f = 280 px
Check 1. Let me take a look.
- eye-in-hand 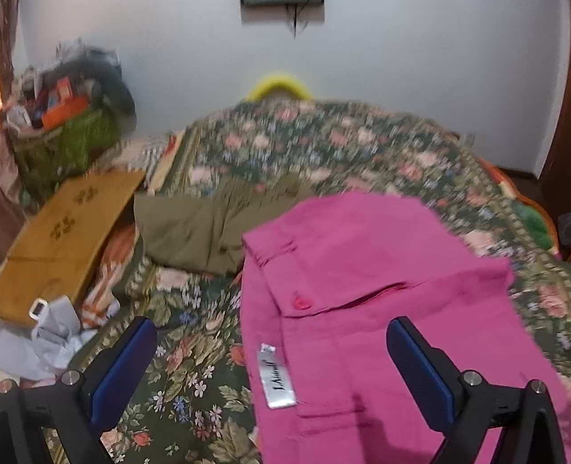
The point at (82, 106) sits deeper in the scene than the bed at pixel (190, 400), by 85 cm.
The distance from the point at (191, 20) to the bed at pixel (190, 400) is 155 cm.
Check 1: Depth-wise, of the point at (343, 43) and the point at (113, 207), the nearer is the point at (113, 207).
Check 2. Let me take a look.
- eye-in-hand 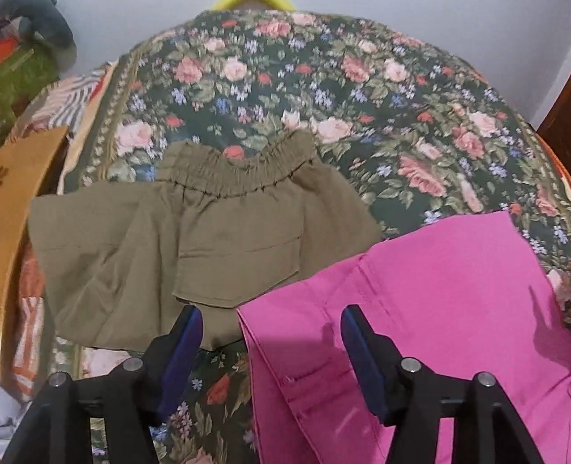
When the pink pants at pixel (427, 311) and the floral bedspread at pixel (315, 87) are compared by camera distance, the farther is the floral bedspread.
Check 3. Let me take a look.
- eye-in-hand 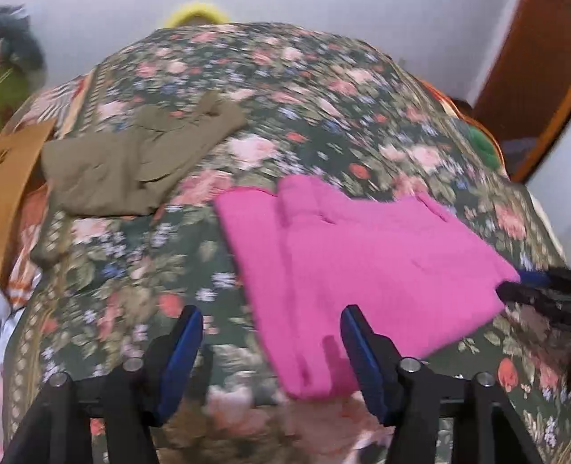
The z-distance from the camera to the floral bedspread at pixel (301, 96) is 40 cm.
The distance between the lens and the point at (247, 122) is 31 cm.
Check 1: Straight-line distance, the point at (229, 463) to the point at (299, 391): 7 cm.
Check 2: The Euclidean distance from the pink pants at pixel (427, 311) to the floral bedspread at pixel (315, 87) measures 34 cm.
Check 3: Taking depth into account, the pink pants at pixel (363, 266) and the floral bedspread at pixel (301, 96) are 33 cm apart.
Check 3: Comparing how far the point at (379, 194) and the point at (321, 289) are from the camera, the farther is the point at (379, 194).
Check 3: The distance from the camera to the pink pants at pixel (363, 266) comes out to 17 cm.
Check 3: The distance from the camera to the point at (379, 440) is 10 cm.
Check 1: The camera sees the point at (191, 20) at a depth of 104 cm.
